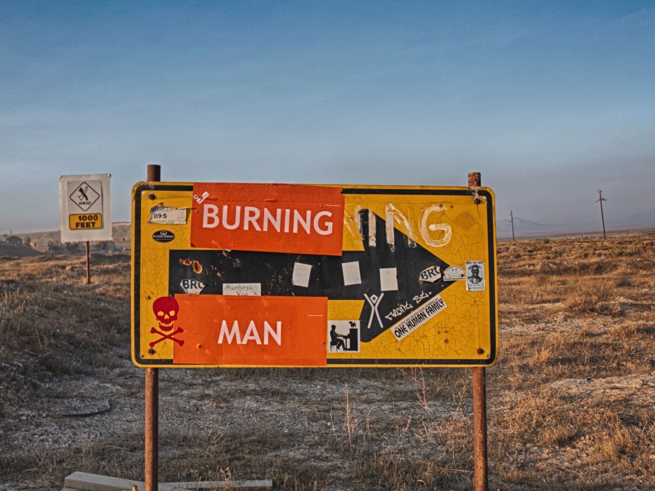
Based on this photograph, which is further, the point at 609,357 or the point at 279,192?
the point at 609,357

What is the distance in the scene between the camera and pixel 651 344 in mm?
8547

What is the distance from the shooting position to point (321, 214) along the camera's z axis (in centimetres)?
273

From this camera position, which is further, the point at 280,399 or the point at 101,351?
the point at 101,351

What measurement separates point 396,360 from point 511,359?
591 cm

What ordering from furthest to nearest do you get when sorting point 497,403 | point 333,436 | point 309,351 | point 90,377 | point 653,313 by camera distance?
point 653,313 → point 90,377 → point 497,403 → point 333,436 → point 309,351

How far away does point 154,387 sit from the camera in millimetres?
2604

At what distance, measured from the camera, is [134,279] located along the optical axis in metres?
2.64

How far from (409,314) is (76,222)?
1469 centimetres

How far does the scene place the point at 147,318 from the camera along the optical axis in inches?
104

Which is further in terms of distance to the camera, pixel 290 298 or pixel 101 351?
pixel 101 351

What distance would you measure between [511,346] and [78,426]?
268 inches

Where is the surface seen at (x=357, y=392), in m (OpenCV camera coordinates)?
(0.39, 1.95, 6.57)

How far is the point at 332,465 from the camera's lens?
13.6ft

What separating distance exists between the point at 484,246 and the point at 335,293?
85 cm

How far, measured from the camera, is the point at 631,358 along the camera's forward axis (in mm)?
7648

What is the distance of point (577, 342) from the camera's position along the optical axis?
862 cm

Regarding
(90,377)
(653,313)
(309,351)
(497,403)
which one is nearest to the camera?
(309,351)

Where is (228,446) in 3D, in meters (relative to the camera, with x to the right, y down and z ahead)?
(-0.91, 1.84, 4.51)

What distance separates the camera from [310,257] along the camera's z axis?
2.75 m

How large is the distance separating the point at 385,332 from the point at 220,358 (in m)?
0.91

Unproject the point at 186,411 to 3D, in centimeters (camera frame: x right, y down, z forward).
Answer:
(-167, 197, 584)

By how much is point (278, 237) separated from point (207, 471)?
231cm
